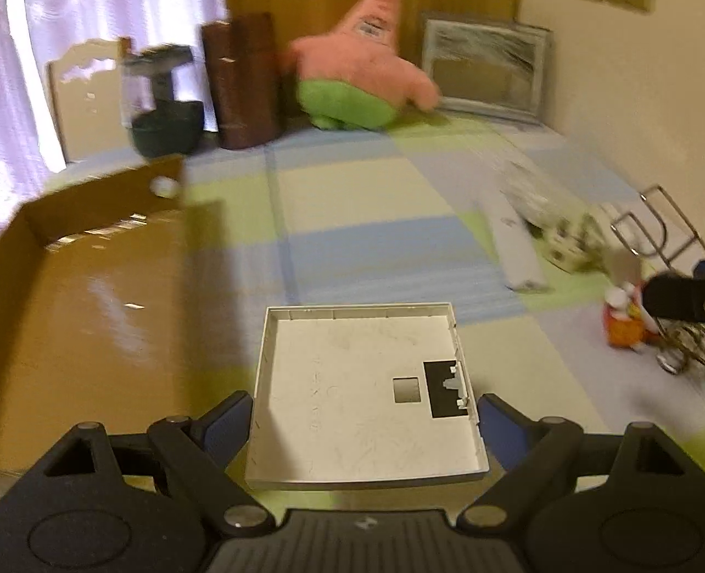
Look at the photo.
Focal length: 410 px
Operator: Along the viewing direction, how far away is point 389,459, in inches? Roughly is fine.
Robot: It's roughly 5 in from the lens.
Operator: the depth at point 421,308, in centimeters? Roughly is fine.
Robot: It's 18 cm away.
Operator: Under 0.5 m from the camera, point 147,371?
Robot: yes
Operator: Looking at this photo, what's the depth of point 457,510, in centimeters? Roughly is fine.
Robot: Estimated at 19 cm.
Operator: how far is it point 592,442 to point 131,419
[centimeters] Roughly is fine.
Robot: Estimated: 26 cm.
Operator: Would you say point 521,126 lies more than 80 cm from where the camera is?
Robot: no
